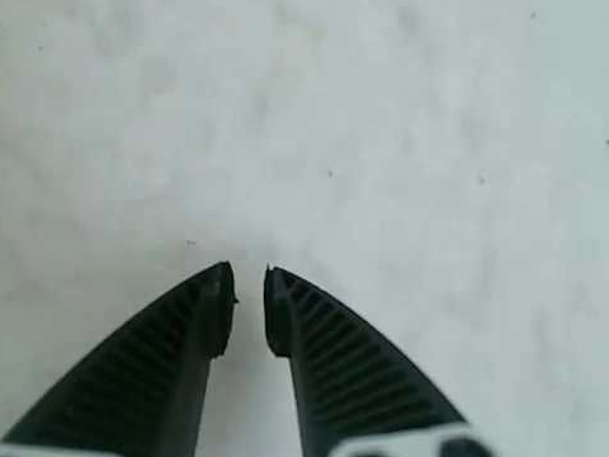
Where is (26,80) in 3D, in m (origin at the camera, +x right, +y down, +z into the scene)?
(-0.068, -0.036, 0.136)

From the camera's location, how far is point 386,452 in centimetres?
8.1

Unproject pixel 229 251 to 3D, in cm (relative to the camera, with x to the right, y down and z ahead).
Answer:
(-1.8, 0.6, 13.8)

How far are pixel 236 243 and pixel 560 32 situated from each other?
97 millimetres

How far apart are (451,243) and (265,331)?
5.0 centimetres

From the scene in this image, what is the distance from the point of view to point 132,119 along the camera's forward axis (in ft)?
0.451

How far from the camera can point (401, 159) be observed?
142 millimetres

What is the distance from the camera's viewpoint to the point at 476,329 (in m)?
0.142

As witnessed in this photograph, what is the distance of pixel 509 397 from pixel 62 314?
10.8cm

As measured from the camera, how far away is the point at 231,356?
13.7 centimetres

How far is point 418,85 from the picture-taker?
0.468ft

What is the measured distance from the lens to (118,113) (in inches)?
5.40

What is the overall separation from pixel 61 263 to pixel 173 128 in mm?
42

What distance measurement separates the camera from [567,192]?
0.145 metres

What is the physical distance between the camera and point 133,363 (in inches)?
3.94

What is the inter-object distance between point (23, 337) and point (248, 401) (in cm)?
5.5

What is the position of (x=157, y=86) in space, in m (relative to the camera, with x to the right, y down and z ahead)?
(-0.036, -0.035, 0.138)

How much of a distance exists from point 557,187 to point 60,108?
0.406ft
